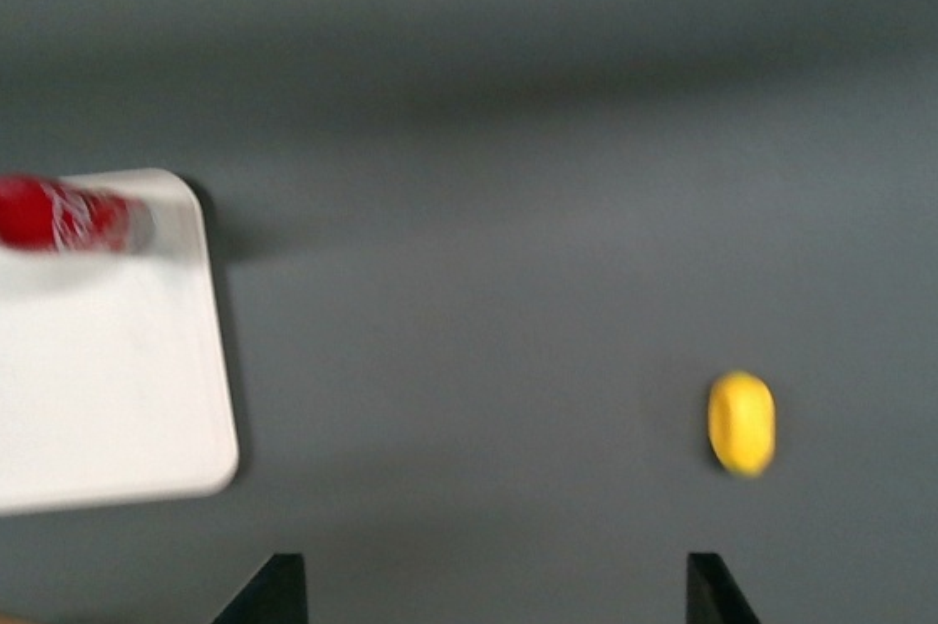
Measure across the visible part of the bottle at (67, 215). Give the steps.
True span: about 4.4 cm
Endpoints: (67, 185), (67, 250)
Span in pixels = 250 - 185 = 65 px
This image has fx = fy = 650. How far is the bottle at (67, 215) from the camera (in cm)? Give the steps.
Depth = focal length * true span / span in pixels = 650 * 4.4 / 65 = 44.0 cm
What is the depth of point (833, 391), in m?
0.56
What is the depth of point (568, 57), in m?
0.52
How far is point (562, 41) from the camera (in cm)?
52.0
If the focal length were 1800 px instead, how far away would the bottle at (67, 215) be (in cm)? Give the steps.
Depth = focal length * true span / span in pixels = 1800 * 4.4 / 65 = 121.8 cm
